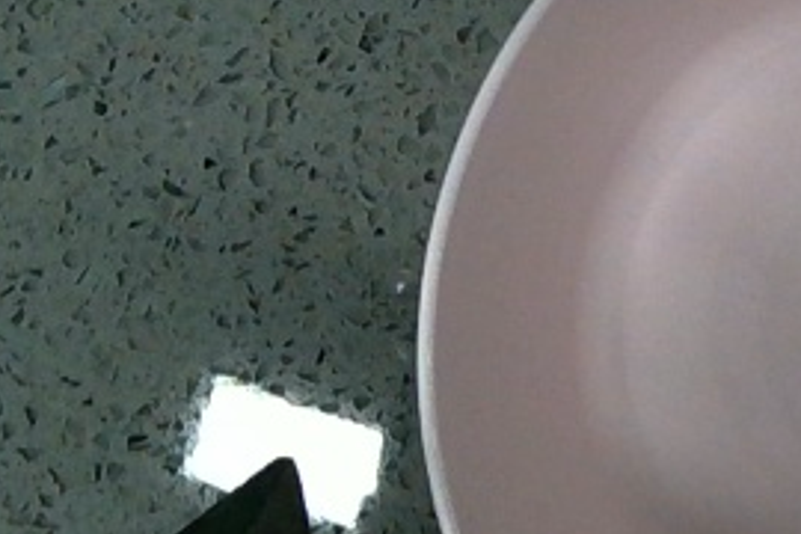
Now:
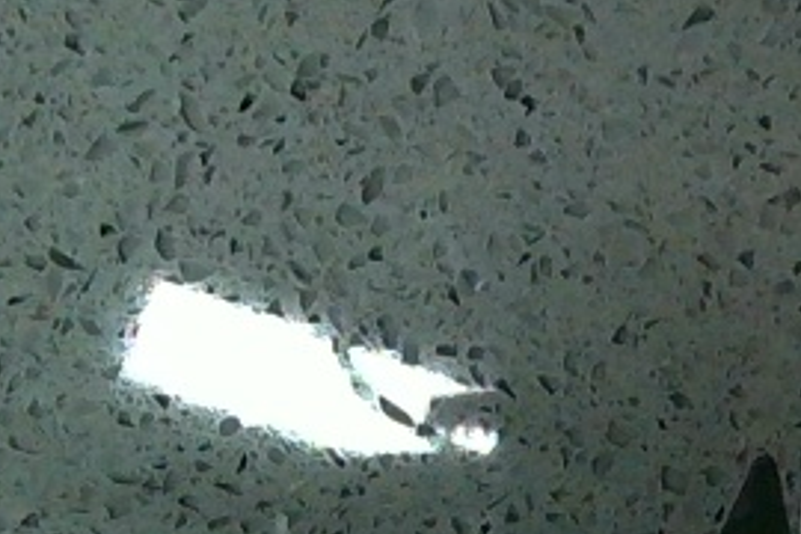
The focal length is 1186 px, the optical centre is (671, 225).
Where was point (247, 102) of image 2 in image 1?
[324, 55]
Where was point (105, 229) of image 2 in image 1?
[208, 163]
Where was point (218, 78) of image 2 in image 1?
[300, 36]
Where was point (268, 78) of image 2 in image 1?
[341, 35]
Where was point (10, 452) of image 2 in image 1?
[129, 350]
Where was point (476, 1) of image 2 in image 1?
out of view
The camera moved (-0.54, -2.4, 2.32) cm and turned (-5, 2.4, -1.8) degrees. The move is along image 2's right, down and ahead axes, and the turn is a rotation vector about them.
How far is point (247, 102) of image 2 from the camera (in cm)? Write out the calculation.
In image 1: (324, 55)
Lens distortion: small
Corrected for the turn = (324, 55) rotated by (5, -2.4, 1.8) degrees = (270, -67)
Disparity in y = -67 - 102 = -169 px
Pixels from centre = -67 - 225 = -292 px
Depth = (focal length * move down - pixels from centre * move ahead) / disparity = (1186 * (-2.4) - (-292) * 2.32) / (-169) = (-2846.4 - (-677.44)) / (-169) = -2168.96 / (-169) = 12.8 cm
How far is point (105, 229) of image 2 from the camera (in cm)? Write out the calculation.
In image 1: (208, 163)
Lens distortion: small
Corrected for the turn = (208, 163) rotated by (5, -2.4, 1.8) degrees = (149, 41)
Disparity in y = 41 - 229 = -188 px
Pixels from centre = 41 - 225 = -184 px
Depth = (focal length * move down - pixels from centre * move ahead) / disparity = (1186 * (-2.4) - (-184) * 2.32) / (-188) = (-2846.4 - (-426.88)) / (-188) = -2419.52 / (-188) = 12.9 cm
